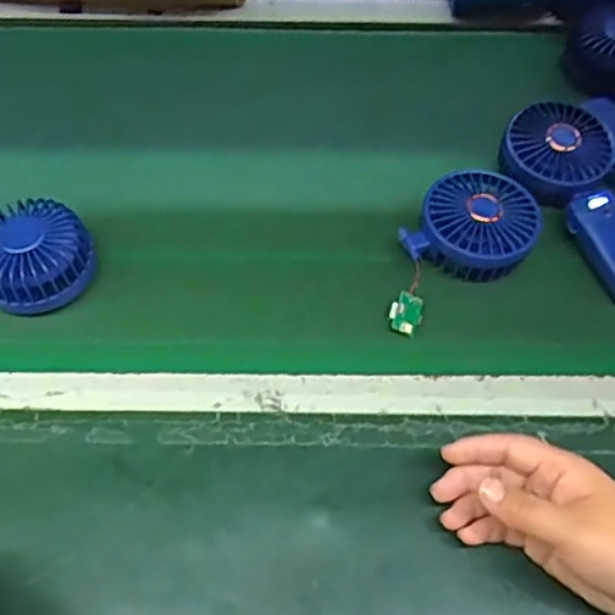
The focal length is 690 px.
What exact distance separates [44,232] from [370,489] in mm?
295

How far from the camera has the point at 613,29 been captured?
0.648m

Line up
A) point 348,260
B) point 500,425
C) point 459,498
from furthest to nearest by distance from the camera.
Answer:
point 348,260 → point 500,425 → point 459,498

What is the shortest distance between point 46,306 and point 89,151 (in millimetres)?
361

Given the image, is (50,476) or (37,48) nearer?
(50,476)

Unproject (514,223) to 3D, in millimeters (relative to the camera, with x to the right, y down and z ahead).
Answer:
(154, -62, 526)

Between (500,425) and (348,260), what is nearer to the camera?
(500,425)

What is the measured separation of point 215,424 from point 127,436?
2.30 inches

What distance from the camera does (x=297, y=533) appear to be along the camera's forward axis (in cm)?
42.9

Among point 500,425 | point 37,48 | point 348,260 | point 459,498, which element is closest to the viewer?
point 459,498

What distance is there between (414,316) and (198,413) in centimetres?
17.5

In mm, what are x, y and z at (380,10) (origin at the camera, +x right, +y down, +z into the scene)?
(74, -304, 715)

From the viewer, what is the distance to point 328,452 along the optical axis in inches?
17.89

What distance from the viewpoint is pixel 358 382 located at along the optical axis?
490 millimetres

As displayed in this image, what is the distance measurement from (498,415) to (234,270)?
0.225 metres

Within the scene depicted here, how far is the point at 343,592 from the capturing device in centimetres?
41.2

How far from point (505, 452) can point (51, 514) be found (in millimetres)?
279

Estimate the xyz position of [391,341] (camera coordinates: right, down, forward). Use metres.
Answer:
(0.062, 0.025, 0.515)

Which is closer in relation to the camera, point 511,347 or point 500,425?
point 500,425

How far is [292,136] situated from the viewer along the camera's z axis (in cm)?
78.3

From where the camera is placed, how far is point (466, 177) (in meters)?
0.547

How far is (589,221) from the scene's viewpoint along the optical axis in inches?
21.50

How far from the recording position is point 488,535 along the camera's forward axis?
0.417 metres
